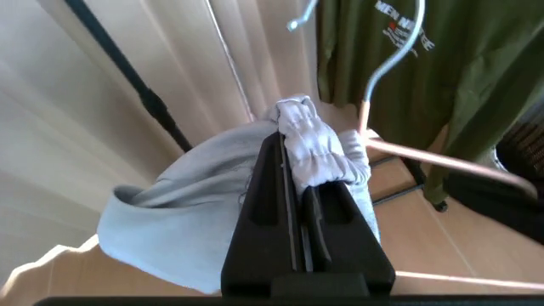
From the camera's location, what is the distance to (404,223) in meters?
1.14

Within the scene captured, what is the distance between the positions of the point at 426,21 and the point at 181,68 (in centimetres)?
57.5

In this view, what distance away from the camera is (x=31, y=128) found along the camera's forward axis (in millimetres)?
737

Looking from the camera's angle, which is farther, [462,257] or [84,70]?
[462,257]

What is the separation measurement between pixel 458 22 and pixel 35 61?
2.901ft

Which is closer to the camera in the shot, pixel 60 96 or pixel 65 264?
pixel 60 96

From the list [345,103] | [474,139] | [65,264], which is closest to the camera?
[474,139]

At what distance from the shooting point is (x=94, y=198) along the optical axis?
3.351 feet

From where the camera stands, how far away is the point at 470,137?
609 millimetres

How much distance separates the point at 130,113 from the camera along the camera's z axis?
0.79m

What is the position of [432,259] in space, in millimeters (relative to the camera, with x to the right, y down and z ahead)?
(629, 402, 1052)

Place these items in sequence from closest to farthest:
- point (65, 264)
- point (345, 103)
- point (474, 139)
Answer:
1. point (474, 139)
2. point (345, 103)
3. point (65, 264)

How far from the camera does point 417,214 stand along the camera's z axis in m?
1.15

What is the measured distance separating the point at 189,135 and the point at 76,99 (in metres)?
0.32

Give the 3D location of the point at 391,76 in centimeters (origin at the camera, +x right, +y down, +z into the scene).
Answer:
(33.6, -21.4, 75.1)

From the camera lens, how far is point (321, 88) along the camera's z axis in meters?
0.90

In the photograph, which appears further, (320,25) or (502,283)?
(502,283)

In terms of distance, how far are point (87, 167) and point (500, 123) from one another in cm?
109.3

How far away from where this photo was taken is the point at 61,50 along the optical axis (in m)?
0.62

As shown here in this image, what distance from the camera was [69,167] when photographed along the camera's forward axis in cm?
85.6

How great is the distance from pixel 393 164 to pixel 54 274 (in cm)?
169.7

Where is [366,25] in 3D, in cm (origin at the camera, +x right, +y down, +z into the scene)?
(26.0, -33.8, 72.5)

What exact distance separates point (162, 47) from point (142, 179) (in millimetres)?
542
